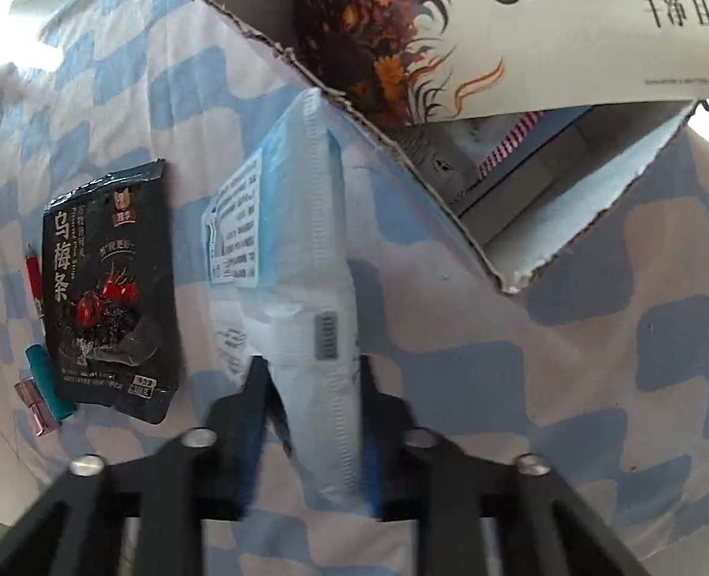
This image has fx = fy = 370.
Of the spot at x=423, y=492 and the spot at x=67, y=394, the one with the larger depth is the spot at x=67, y=394.
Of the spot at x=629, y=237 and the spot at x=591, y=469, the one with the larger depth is the spot at x=591, y=469.
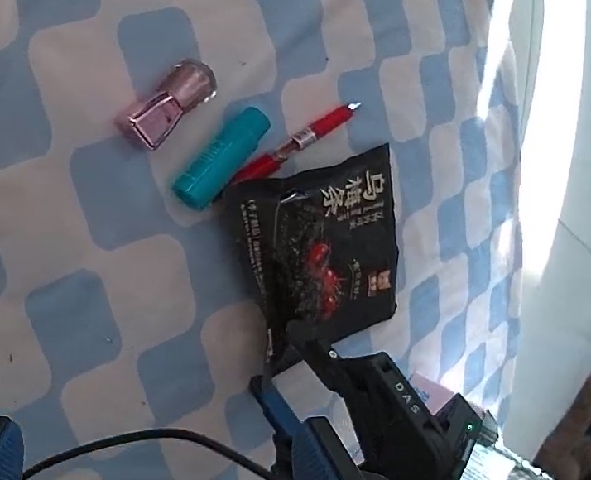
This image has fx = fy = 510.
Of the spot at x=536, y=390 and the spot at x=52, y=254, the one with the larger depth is the spot at x=536, y=390.
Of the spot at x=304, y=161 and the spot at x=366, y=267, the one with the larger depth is the spot at x=366, y=267.
